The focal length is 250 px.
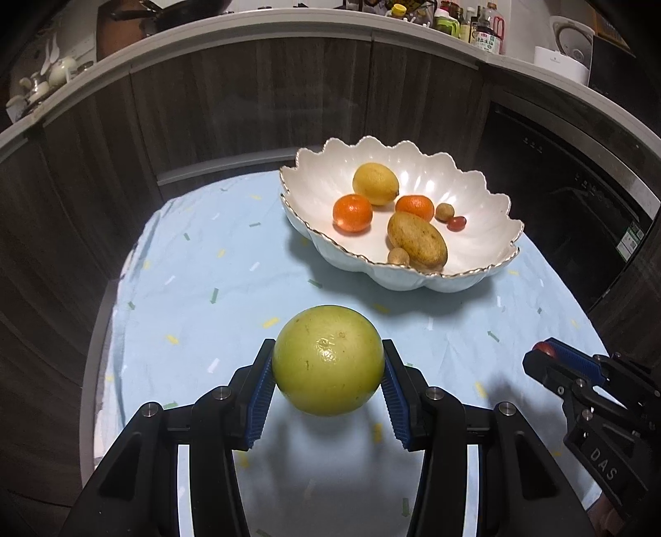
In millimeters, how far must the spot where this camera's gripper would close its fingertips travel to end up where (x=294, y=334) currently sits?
46

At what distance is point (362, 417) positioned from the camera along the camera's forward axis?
16.4cm

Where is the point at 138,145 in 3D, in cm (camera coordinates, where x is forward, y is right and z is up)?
(44.8, -48.5, 34.9)

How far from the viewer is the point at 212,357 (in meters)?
0.19

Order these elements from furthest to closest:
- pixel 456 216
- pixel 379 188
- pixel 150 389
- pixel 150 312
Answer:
pixel 456 216 → pixel 379 188 → pixel 150 312 → pixel 150 389

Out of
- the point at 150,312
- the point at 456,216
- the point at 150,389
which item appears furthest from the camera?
the point at 456,216

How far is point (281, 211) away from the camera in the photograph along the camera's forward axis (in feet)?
1.05

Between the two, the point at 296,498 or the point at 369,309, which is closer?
the point at 296,498

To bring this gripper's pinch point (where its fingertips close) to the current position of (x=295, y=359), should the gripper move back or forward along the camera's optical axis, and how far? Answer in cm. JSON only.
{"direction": "back", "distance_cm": 4.6}

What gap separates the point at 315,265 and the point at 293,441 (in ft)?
0.55

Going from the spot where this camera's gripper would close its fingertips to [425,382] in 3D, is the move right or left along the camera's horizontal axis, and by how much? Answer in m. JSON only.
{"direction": "right", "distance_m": 0.035}

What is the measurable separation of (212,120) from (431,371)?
0.66 meters

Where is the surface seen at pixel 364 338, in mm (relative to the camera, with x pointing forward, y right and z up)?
(90, 14, -21)

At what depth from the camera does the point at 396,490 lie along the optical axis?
124mm

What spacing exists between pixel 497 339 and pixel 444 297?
0.07 m

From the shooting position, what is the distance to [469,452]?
0.14m

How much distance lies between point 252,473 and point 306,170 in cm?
32.1

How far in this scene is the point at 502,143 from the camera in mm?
538

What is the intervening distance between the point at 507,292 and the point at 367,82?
0.58m

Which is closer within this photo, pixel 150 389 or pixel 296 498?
pixel 296 498

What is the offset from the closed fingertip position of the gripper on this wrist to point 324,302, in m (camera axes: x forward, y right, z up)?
(0.099, -0.001, 0.015)

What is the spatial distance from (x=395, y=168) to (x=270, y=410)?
358 mm

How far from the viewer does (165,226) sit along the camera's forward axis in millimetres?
292

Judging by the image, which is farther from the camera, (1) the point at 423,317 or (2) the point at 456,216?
(2) the point at 456,216

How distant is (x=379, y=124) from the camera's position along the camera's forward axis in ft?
1.95

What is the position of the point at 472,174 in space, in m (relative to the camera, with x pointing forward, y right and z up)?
(0.301, 0.212, 0.155)

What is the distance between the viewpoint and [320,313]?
0.09 metres
